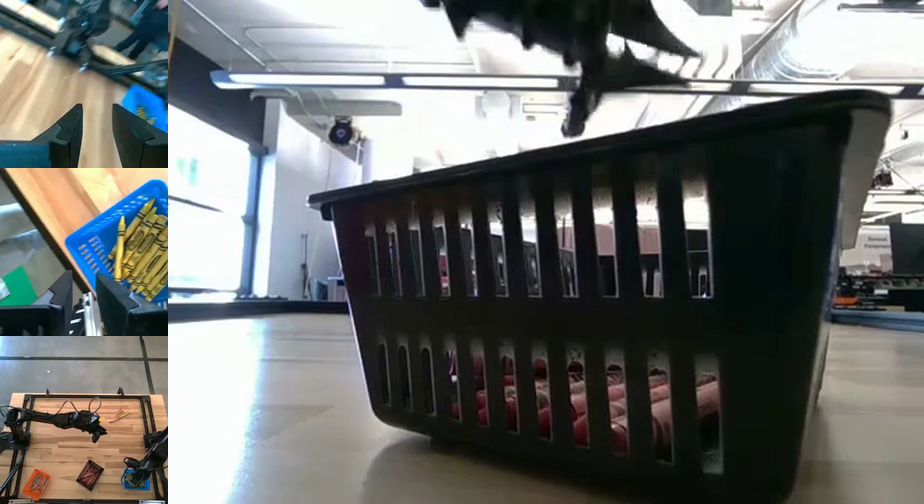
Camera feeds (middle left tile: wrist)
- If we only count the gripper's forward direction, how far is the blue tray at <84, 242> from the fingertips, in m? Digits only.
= 0.091
